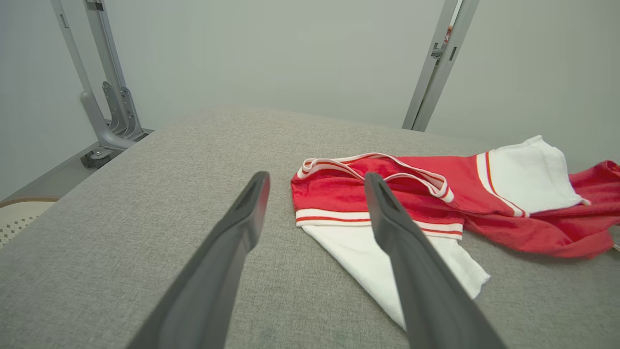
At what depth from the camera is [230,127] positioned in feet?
1.26

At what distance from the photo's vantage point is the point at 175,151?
31.8 centimetres

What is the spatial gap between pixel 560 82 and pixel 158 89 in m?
1.24

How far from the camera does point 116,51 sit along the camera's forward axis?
751mm

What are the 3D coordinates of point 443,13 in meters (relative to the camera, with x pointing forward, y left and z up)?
(0.585, -0.341, 0.391)

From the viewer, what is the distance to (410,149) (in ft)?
1.22

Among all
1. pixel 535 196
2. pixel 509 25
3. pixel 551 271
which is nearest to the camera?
pixel 551 271

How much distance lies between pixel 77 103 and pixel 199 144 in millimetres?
678

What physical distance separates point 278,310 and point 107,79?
1.01 m

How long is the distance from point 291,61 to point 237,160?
500 mm

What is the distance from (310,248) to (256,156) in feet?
0.51

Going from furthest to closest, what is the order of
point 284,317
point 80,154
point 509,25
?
point 80,154
point 509,25
point 284,317

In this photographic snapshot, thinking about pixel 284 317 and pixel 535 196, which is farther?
pixel 535 196

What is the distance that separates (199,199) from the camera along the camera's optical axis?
9.68 inches

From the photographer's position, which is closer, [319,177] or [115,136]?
[319,177]

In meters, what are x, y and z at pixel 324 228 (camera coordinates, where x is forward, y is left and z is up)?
(0.224, -0.014, -0.058)

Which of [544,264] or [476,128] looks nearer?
[544,264]

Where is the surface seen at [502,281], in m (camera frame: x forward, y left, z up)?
(0.201, -0.171, -0.101)

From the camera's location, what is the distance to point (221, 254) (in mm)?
68

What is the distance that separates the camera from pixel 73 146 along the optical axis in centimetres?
70.0

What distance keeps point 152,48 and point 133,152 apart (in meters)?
0.60

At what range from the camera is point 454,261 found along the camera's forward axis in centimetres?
20.5

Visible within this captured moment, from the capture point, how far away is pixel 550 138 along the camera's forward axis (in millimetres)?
710
